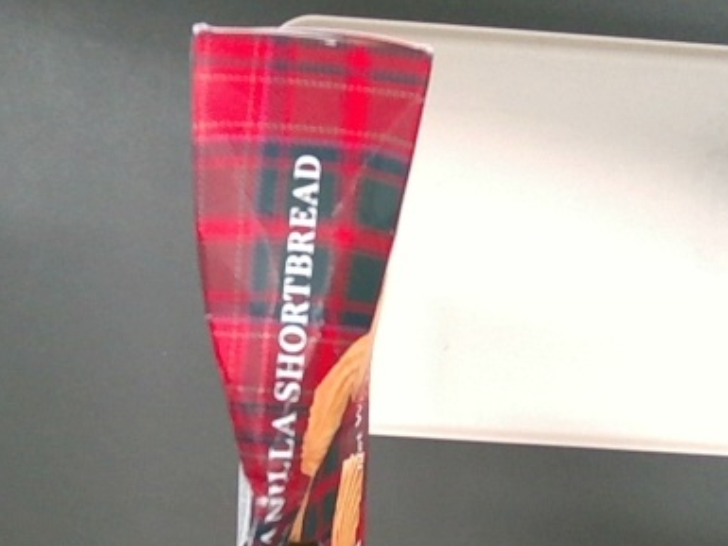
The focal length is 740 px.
What's the depth of point (458, 199) in this frame, in cm? Number only.

48.8

Depth to point (708, 146), please. (in cm) Number only.

49.5

Give me the range from the camera to point (65, 282). (in cm) Number only.

48.1

Point (188, 17) is how far from the camera, in cm? Number only.

47.8

Range to point (411, 380), in cm? Number only.

49.1

From the camera's point of view, is point (505, 204) more than 20 cm away? Return a boolean.

true

What is the Euclidean distance between point (312, 155) and point (411, 380), in cm? Number only.

37.7

